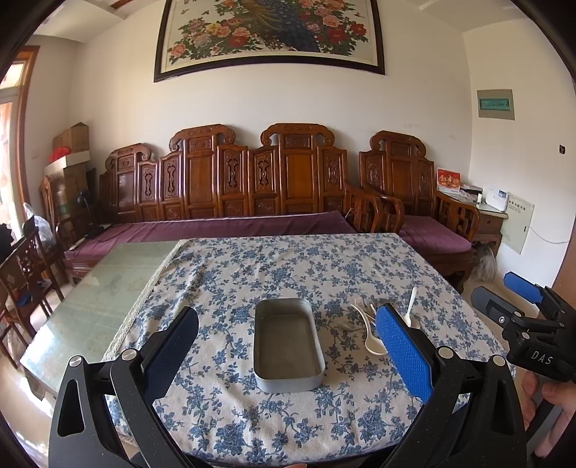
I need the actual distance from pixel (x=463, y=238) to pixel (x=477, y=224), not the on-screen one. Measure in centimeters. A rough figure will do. 15 centimeters
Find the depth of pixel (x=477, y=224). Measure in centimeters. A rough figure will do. 106 centimeters
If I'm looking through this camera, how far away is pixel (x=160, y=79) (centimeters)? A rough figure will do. 116 centimeters
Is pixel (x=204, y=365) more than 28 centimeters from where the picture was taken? yes
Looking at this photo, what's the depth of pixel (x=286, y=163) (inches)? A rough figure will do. 58 inches
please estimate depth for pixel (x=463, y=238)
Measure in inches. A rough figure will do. 44 inches
